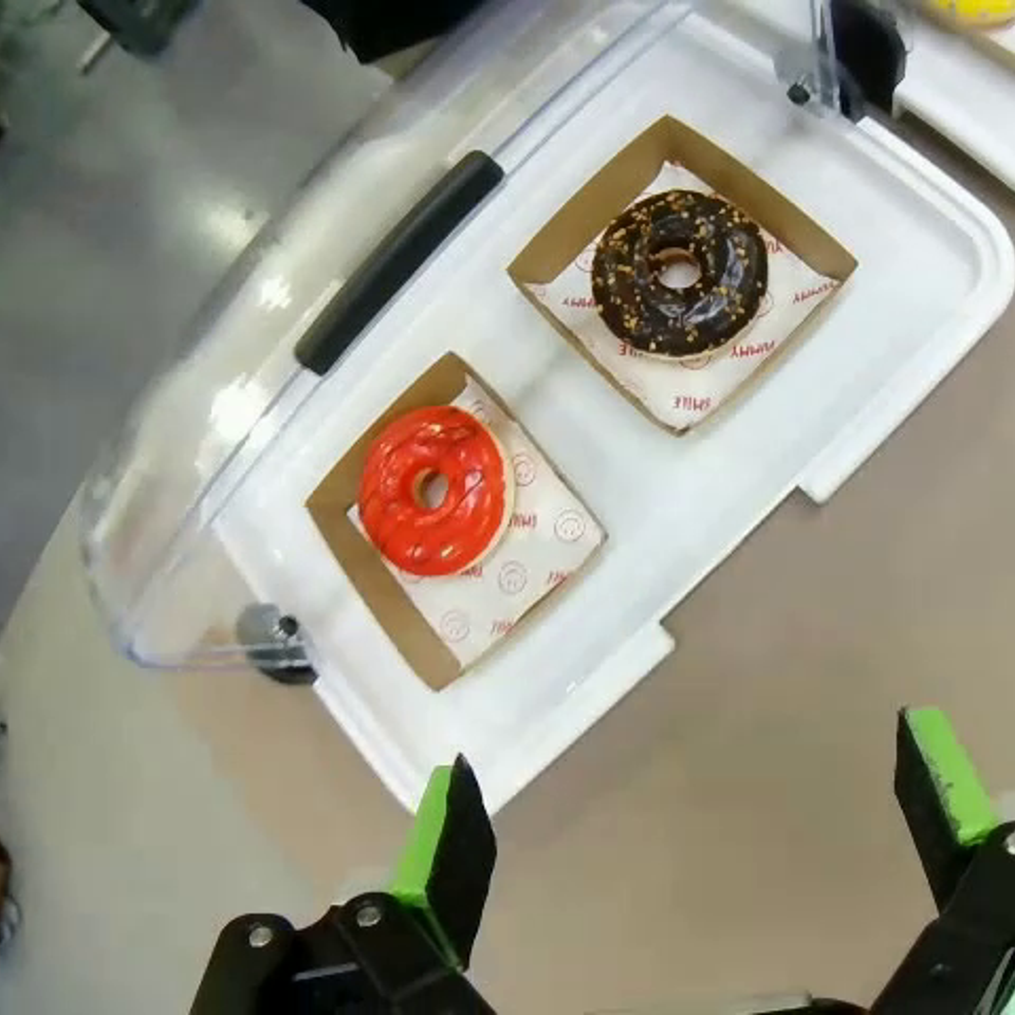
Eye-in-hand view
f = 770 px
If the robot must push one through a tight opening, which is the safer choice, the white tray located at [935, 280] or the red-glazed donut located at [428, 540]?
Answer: the red-glazed donut
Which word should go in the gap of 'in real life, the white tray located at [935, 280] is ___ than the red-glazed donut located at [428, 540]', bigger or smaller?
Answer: bigger
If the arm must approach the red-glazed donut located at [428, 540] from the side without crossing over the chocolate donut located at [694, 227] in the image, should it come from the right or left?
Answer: left
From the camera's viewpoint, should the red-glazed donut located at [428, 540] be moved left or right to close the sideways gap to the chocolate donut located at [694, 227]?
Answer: right
